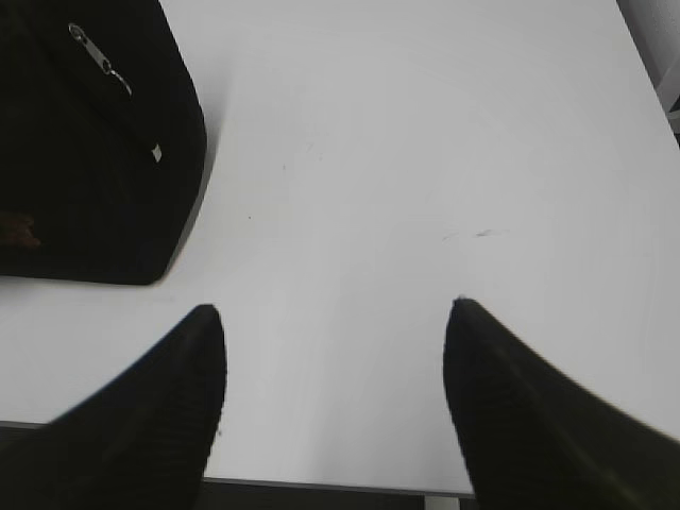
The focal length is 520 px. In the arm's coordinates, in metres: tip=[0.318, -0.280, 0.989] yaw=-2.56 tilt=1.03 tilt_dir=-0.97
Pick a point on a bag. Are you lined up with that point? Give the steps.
Bag: at (102, 128)
Where the gripper would land if it went straight down: (344, 496)
Gap right in the picture ~ -0.143 m
Gap up in the picture ~ 0.189 m
Picture right, in the arm's axes = (cos(yaw), sin(yaw)) = (cos(-2.56), sin(-2.56)) = (-0.836, -0.549)
Picture up, in the arm's axes = (-sin(yaw), cos(yaw)) = (0.549, -0.836)
Move = gap right * picture right + gap up * picture up = -0.143 * (-0.836, -0.549) + 0.189 * (0.549, -0.836) = (0.223, -0.079) m
Goal = tip + move = (0.318, -0.280) + (0.223, -0.079) = (0.541, -0.359) m
Distance to move = sqrt(0.223**2 + (-0.079)**2) = 0.237 m
Lined up (within 0.02 m)? 0.237 >= 0.02, so no
